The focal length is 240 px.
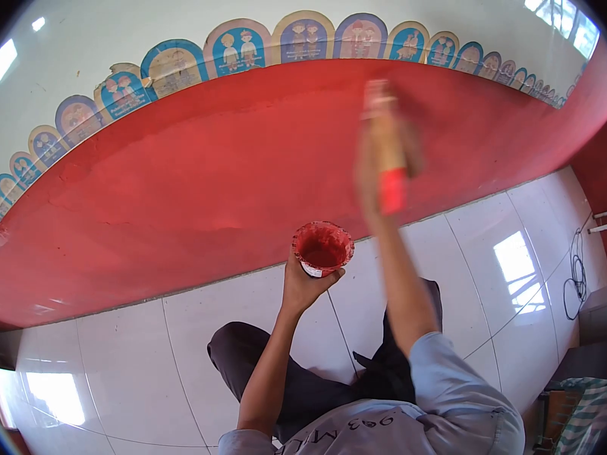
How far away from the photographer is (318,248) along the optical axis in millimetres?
419

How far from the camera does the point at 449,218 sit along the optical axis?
0.892 meters

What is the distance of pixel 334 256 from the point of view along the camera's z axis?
420 mm

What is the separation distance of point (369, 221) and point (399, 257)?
67 mm

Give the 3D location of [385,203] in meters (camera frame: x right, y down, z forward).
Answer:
(0.071, -0.021, 0.196)

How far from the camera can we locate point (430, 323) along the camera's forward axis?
1.001ft

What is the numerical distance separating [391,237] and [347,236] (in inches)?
3.33

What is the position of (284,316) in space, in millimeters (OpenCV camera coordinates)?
(-31, 145, 363)

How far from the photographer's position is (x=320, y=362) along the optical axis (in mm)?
669

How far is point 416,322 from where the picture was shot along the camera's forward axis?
313mm

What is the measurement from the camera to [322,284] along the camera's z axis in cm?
36.2

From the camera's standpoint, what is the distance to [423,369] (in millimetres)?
238

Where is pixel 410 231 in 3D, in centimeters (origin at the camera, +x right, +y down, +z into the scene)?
(42.8, 1.2, 86.9)

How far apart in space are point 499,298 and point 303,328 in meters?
0.890

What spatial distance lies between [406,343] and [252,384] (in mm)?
270

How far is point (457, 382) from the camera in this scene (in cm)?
18.4
